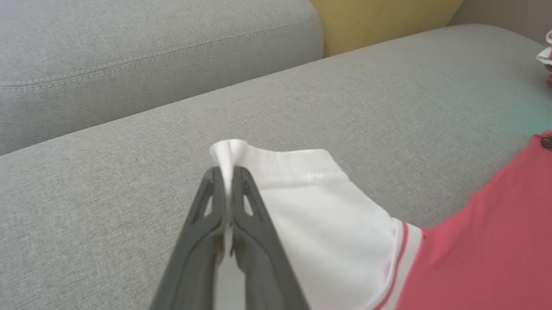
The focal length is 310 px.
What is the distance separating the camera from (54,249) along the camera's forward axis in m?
0.167

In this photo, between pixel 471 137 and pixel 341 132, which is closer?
pixel 341 132

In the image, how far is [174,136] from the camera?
0.816 feet

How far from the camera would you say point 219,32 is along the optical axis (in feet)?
1.400

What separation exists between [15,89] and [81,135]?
14.5 centimetres

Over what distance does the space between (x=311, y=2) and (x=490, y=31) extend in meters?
0.314

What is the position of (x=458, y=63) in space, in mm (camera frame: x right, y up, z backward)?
(234, 119, -431)

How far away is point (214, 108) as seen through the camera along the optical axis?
286mm

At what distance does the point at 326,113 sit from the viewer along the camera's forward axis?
0.302 metres

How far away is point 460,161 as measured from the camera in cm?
28.9

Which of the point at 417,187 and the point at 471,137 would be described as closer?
the point at 417,187

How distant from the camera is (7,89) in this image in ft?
0.954

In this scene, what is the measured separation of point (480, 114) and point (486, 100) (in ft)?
0.128

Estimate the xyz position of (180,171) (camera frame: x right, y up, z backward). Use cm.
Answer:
(-7.1, -1.3, -22.3)

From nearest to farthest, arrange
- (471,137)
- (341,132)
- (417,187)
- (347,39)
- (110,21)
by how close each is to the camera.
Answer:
1. (417,187)
2. (341,132)
3. (471,137)
4. (110,21)
5. (347,39)

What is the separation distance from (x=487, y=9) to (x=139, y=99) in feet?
2.376

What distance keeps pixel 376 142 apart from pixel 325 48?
1.348ft

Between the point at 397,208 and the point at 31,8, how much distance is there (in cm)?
46.6

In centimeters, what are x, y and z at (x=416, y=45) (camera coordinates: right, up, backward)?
(19.3, 15.3, -45.9)

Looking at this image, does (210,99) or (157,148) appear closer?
(157,148)

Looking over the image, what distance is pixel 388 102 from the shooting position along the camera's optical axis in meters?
0.333

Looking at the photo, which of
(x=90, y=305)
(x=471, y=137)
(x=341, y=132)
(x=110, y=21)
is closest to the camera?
(x=90, y=305)

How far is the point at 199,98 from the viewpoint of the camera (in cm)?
29.7
